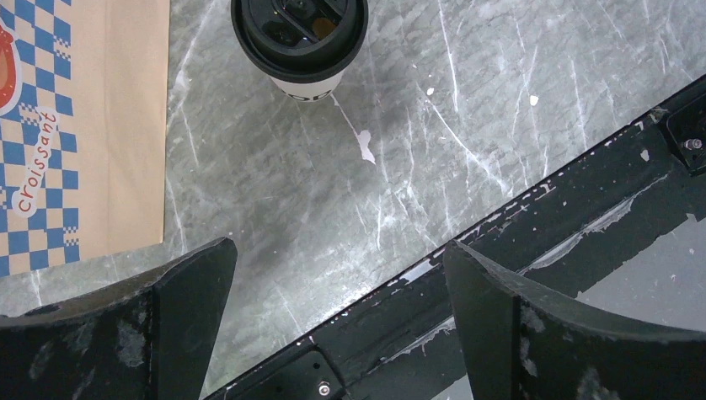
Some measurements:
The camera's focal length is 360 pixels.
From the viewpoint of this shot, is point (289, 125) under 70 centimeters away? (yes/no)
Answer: yes
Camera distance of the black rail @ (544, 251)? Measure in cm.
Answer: 36.1 centimeters
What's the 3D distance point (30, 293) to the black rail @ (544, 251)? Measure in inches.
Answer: 19.1 inches
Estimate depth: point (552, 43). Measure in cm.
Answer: 36.6 centimeters
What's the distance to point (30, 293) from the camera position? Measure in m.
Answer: 0.323 meters
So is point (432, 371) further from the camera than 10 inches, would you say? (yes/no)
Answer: yes
